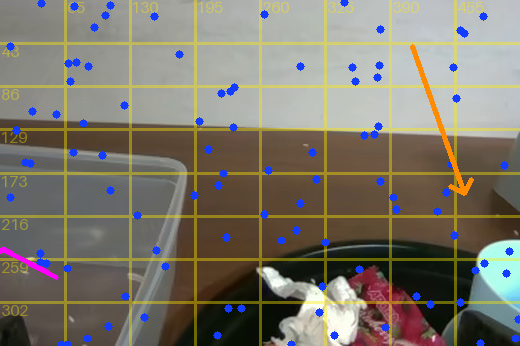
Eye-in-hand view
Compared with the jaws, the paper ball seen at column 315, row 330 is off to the right.
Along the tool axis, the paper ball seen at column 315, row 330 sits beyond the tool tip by 0.14 m.
